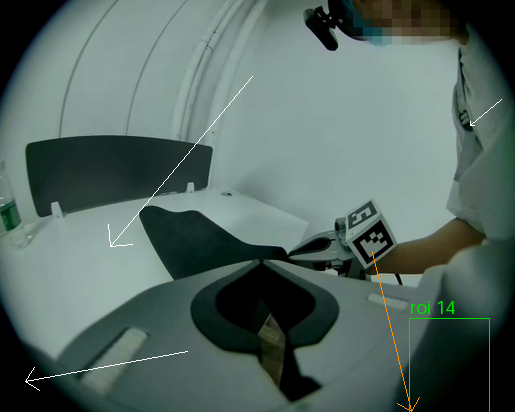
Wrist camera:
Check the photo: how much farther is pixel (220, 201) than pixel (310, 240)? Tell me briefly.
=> About 35.5 cm further away.
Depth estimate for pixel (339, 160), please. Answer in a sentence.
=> It's 51.7 cm away.
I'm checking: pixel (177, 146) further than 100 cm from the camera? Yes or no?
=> No
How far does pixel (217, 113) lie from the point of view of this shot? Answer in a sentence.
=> Pixel (217, 113) sits about 57.0 cm away.
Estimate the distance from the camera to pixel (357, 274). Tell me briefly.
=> 14.8 cm from the camera.
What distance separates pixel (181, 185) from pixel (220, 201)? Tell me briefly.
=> Just about 21.0 cm.
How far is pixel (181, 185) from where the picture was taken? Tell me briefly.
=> Approximately 53.9 cm.
